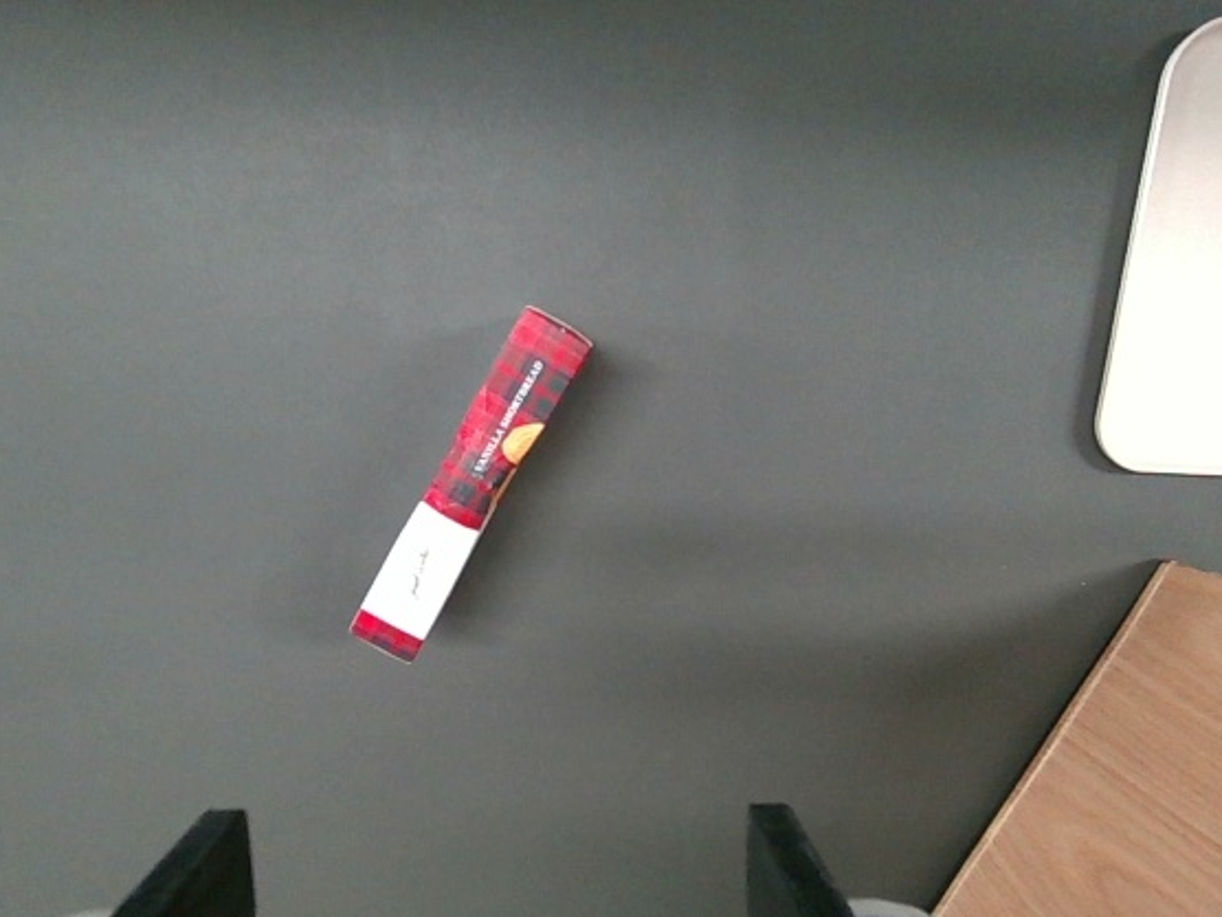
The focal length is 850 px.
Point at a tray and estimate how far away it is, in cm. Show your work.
Pixel: (1185, 286)
Endpoints: (1172, 53), (1172, 473)
Size in pixels = 473 − 53 = 420 px
Real size ≈ 25.5 cm
Depth = focal length × real size ÷ size in pixels = 850 × 25.5 ÷ 420 = 51.6 cm
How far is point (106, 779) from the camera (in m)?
0.61
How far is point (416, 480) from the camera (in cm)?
55.9
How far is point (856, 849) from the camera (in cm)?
63.7
